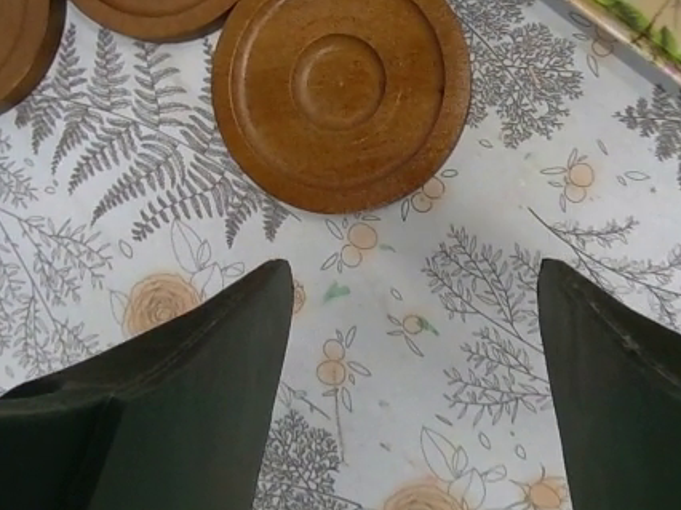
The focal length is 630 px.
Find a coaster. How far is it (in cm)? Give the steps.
Pixel: (342, 80)
Opposite edges: (213, 81), (469, 81)
Span in pixels = 469 - 213 = 256 px
Real span ≈ 10.8 cm
Depth = focal length · real span / span in pixels = 630 · 10.8 / 256 = 26.6 cm
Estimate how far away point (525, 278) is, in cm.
26.0
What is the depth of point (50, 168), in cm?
28.8
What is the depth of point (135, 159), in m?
0.282
